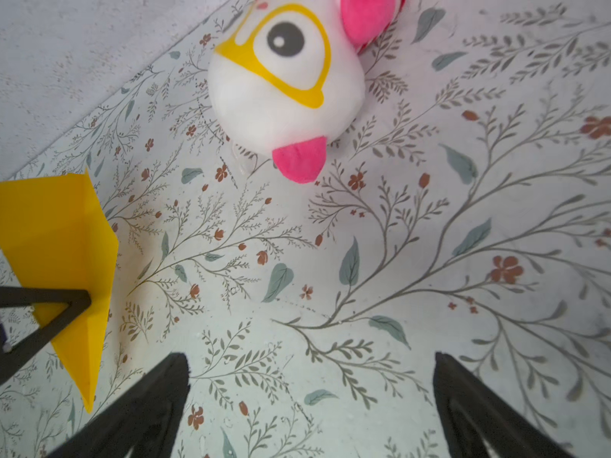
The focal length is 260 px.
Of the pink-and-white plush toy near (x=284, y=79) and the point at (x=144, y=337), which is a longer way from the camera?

The point at (x=144, y=337).

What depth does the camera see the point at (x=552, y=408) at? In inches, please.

Roughly 4.9 in.

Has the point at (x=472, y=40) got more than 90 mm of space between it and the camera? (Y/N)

Y.

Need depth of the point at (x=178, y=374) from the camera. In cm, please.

Roughly 9.2 cm.

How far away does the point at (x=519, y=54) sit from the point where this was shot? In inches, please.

Roughly 6.4 in.

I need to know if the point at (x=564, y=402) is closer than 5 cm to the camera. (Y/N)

N.

